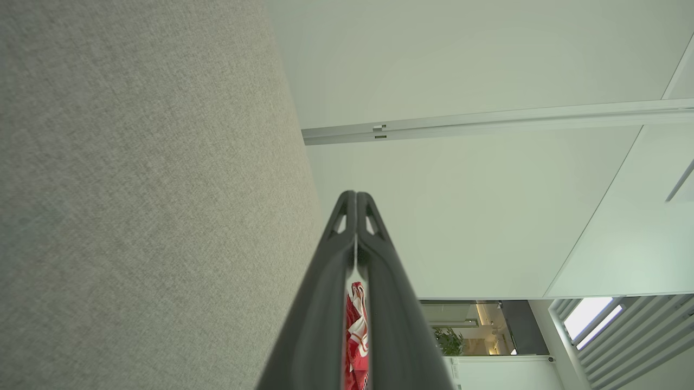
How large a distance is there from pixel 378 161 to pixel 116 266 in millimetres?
742

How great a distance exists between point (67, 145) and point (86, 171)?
0.013m

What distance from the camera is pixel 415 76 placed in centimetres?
65.2

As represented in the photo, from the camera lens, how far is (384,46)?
2.014 ft

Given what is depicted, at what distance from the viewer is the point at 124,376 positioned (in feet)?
0.409

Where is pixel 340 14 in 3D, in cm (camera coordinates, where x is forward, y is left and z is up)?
(58.0, 1.5, 38.2)

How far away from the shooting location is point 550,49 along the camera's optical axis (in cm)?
58.0

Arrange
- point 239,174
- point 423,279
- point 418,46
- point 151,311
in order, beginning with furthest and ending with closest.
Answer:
1. point 423,279
2. point 418,46
3. point 239,174
4. point 151,311

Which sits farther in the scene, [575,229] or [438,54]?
[575,229]

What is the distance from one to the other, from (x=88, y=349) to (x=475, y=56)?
0.751 metres

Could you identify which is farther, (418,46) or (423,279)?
(423,279)

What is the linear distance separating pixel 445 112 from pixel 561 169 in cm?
41.6

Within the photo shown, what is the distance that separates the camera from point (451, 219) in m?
0.954

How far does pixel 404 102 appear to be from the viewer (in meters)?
0.696

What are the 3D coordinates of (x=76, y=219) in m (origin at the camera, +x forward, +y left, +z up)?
(0.106, 0.115, -0.014)

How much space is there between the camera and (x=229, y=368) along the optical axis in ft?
0.654

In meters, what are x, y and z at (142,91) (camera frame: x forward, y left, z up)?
(0.135, 0.108, 0.050)

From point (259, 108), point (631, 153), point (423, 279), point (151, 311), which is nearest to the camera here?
point (151, 311)

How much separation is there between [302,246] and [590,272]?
4.331 feet

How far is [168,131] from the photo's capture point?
151mm

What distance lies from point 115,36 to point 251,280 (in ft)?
0.629

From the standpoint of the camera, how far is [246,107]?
232 millimetres

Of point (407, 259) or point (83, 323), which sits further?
point (407, 259)
